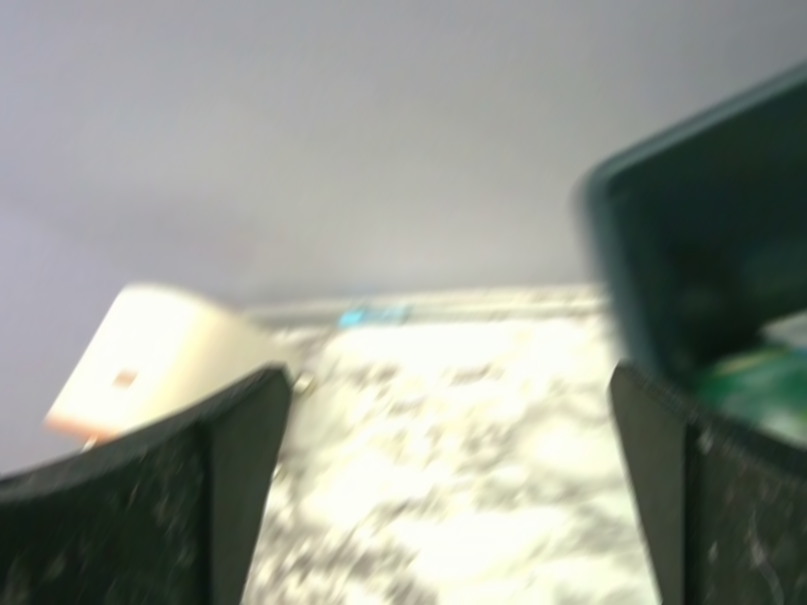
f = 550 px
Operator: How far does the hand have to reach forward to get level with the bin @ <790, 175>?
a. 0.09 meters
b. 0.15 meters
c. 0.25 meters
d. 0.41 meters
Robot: b. 0.15 meters
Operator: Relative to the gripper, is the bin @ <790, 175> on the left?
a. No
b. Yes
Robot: a. No
